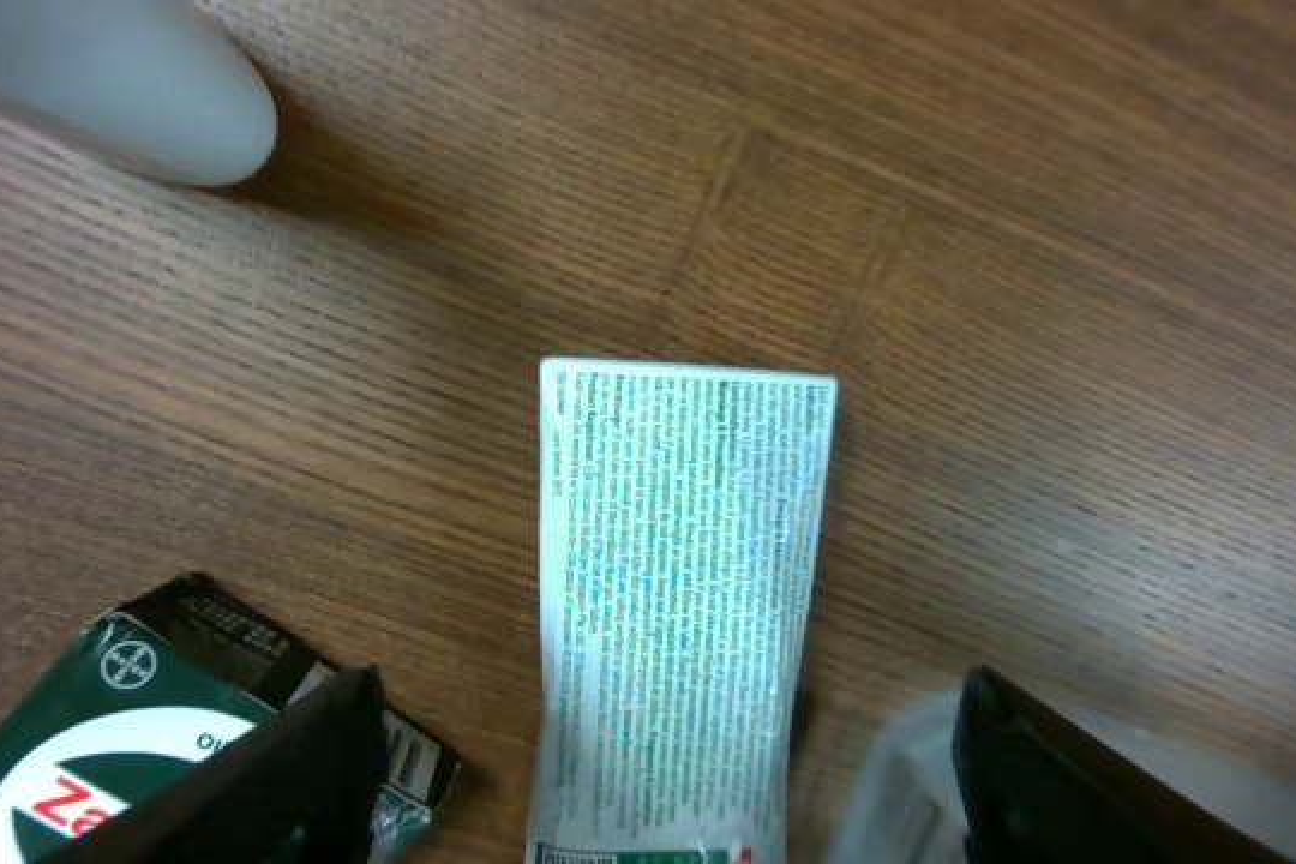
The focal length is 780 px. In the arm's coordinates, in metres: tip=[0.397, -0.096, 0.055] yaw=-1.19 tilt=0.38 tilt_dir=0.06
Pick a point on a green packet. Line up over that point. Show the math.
Green packet: pixel (181, 670)
Where the gripper would land: (640, 598)
Error right in the image ≈ -0.076 m
Error up in the image ≈ -0.009 m
Image right, in the arm's axes = (cos(yaw), sin(yaw)) = (cos(-1.19), sin(-1.19)) = (0.372, -0.928)
Image up, in the arm's axes = (-sin(yaw), cos(yaw)) = (0.928, 0.372)
Move = error right * image right + error up * image up = -0.076 * (0.372, -0.928) + (-0.009) * (0.928, 0.372) = (-0.037, 0.067) m
Goal = tip + move = (0.397, -0.096) + (-0.037, 0.067) = (0.360, -0.029) m
Distance to move = sqrt((-0.037)^2 + 0.067^2) = 0.077 m
Already lined up (within 0.02 m)? 0.077 >= 0.02, so no
